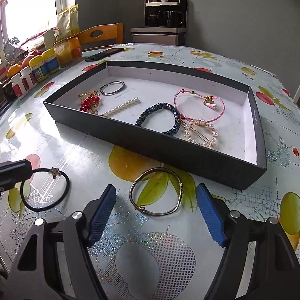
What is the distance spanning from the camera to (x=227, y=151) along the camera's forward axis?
5.68 inches

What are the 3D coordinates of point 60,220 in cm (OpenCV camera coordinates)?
(-8.8, 6.8, 10.6)

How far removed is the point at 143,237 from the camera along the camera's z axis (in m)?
0.099

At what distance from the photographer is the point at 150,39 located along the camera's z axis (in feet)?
2.844

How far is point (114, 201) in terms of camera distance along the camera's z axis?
0.372 feet

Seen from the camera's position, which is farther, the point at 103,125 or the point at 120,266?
the point at 103,125

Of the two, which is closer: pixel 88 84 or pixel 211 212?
pixel 211 212

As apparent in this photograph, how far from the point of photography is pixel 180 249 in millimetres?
91

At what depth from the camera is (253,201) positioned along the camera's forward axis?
0.350ft

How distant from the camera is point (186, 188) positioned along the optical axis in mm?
124

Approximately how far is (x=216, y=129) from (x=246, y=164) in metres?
0.087

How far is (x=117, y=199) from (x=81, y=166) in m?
0.057

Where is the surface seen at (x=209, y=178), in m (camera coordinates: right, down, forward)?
(0.057, 0.028, 0.127)

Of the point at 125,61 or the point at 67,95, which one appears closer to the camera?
the point at 67,95

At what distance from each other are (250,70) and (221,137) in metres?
0.452

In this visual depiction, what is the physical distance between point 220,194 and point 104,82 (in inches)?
11.44

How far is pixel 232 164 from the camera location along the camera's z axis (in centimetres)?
9.6

